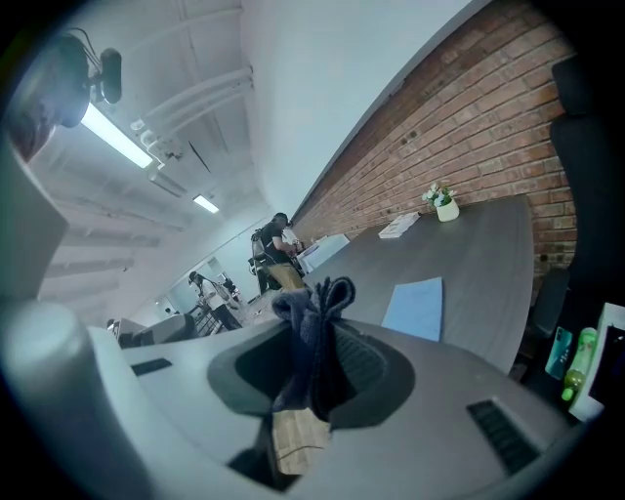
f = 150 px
Which of these two is further from the camera: point (444,270), point (338,111)?

point (338,111)

Could you estimate how far point (230,137) is from the camera? (Unit: centimetres)

201

Depth estimate for point (181,270), please. (Unit: centimetres)

382

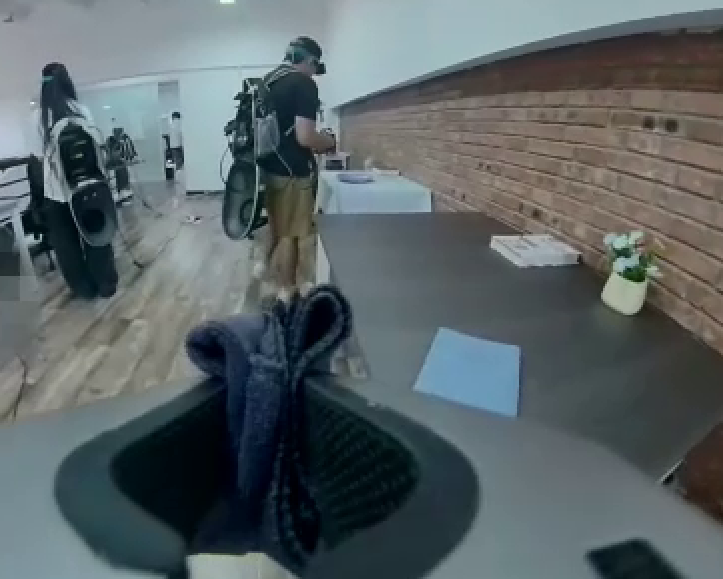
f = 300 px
Which of these two is further from the camera: point (295,103), point (405,367)?

point (295,103)

Could you estimate how far point (107,59) is from the camera? (Unit: centimetres)

259

Depth estimate for point (87,35), please. (Unit: centimetres)

223

